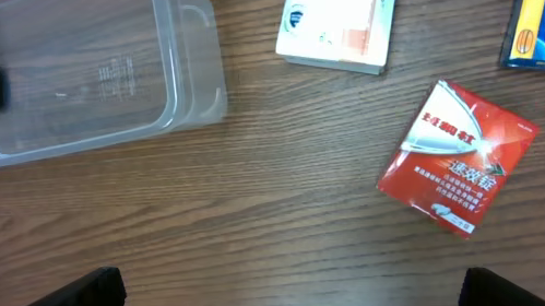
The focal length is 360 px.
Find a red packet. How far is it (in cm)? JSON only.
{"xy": [469, 140], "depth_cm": 23.4}
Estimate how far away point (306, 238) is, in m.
0.300
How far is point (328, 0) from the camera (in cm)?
24.5
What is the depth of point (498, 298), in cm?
7.7
